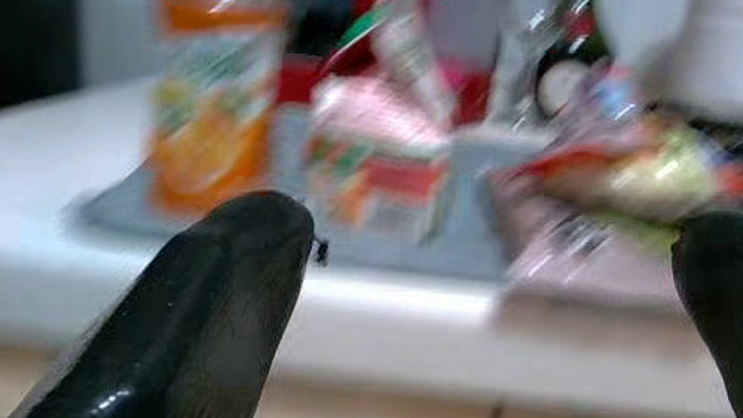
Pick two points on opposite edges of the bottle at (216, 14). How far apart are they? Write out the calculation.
True span ~ 5.4 cm
Edges: (156, 14), (289, 15)
Span in the image = sqrt((289 - 156)**2 + (15 - 14)**2) = 133 px
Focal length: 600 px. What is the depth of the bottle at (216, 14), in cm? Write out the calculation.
Depth = focal length * true span / span in the image = 600 * 5.4 / 133 = 24.4 cm
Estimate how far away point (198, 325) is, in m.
0.06
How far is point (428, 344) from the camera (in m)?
0.24
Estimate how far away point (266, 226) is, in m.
0.09
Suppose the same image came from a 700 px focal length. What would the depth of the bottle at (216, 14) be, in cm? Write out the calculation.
Depth = focal length * true span / span in the image = 700 * 5.4 / 133 = 28.4 cm
